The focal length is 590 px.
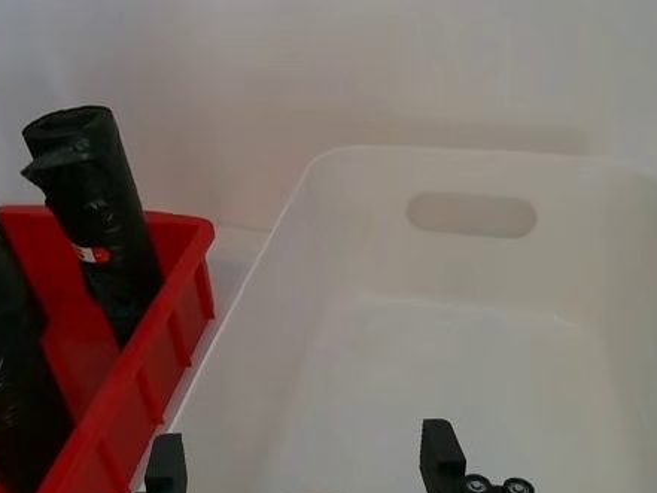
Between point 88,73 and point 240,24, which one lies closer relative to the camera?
point 240,24

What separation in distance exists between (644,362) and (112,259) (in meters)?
0.29

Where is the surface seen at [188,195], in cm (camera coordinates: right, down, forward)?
(-12.1, -4.4, 50.1)

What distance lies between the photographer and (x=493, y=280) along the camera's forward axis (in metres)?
0.39

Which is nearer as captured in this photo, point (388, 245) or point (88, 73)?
point (388, 245)

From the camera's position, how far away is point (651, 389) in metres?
0.29

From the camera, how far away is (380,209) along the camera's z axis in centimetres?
38.2

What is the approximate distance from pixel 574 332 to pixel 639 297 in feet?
0.21

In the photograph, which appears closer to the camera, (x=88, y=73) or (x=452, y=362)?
(x=452, y=362)

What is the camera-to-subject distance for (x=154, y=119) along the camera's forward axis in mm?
463

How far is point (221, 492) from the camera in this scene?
0.24m

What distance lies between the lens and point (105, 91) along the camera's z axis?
1.498ft

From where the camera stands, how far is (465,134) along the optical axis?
415 millimetres

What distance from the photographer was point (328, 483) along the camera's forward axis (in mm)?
301

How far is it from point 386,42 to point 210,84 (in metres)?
0.13

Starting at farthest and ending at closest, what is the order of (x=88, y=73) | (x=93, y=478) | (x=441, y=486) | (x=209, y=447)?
(x=88, y=73) → (x=93, y=478) → (x=209, y=447) → (x=441, y=486)

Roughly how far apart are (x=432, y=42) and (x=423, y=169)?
0.278 feet

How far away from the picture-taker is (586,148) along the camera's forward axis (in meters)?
0.40

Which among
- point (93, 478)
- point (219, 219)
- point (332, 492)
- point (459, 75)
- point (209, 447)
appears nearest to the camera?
point (209, 447)

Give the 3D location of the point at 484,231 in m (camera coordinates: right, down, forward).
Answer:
(0.099, -0.009, 0.379)

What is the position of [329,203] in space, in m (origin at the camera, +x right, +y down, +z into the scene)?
(0.001, -0.027, 0.370)

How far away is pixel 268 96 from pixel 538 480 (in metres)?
0.30

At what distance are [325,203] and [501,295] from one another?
13.5cm
